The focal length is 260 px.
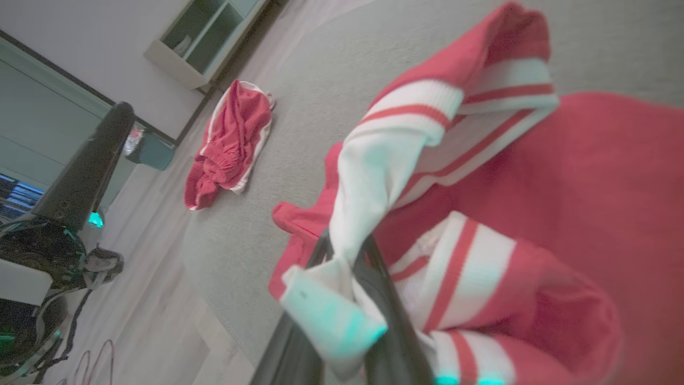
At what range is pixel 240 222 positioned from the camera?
0.312 m

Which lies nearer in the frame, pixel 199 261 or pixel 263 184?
pixel 263 184

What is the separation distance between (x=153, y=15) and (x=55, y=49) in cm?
60.7

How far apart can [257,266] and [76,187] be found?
151 millimetres

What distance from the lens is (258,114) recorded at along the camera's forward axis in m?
0.338

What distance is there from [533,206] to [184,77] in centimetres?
226.8

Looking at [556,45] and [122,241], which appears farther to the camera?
[122,241]

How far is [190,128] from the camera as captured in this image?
214.5 centimetres

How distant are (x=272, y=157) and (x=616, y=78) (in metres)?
0.295

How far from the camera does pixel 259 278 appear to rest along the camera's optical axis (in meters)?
0.256

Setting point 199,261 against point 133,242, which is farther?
point 133,242

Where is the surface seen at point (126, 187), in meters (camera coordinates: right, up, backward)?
(-2.306, 0.276, -2.756)

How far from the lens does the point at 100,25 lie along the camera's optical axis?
150.5 centimetres

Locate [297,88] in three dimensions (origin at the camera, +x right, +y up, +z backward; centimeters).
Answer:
(-6.1, 17.2, -36.0)

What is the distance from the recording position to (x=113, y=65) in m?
1.637

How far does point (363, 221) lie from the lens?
0.280ft

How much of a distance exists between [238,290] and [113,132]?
176 mm

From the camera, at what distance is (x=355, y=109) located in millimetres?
251

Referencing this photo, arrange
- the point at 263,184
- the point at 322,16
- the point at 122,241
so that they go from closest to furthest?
the point at 263,184 → the point at 322,16 → the point at 122,241

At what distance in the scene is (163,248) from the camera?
1.669 metres

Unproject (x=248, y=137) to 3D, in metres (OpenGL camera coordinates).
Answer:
(-0.122, 0.099, -0.341)

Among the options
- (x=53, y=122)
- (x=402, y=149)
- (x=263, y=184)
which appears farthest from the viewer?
(x=53, y=122)

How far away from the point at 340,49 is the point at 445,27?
152mm
